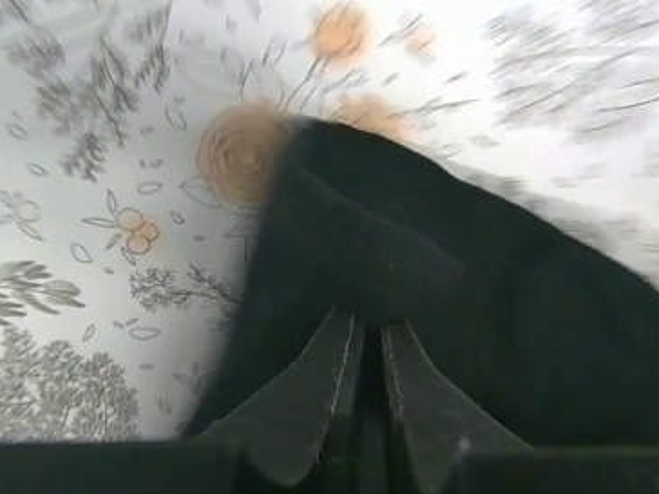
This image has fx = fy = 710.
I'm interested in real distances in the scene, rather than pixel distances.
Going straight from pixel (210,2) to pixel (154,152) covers 58mm.
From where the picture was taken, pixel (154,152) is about 265mm away.
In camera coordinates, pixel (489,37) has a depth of 261mm.
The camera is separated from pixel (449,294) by 273mm.
